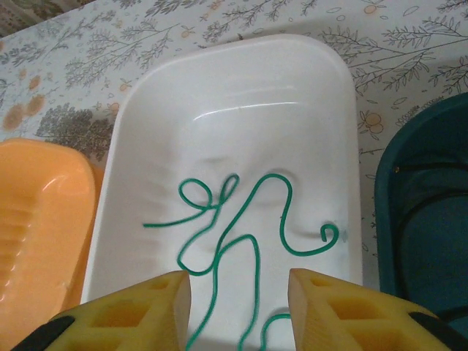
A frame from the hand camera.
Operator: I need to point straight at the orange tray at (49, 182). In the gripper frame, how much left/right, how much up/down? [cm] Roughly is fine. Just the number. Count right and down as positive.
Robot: [-20, 6]
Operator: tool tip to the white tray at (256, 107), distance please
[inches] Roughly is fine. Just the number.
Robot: 7
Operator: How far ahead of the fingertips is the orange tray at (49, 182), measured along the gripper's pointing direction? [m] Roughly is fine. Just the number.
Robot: 0.20
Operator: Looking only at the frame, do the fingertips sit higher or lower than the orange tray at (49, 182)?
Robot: lower
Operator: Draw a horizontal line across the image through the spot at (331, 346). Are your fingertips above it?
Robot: yes
